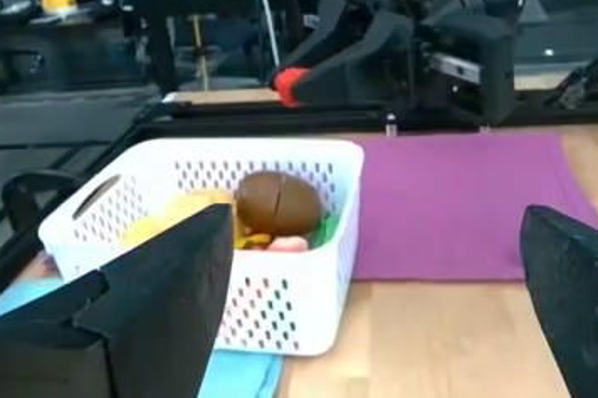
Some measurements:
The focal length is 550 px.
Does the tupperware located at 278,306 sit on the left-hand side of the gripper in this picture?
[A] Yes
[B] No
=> A
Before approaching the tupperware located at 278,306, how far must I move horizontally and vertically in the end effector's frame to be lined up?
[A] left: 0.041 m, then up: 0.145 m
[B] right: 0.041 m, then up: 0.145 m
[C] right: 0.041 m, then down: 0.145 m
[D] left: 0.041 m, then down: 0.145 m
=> D
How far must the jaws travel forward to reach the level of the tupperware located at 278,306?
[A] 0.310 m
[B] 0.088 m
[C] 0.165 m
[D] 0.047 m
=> C
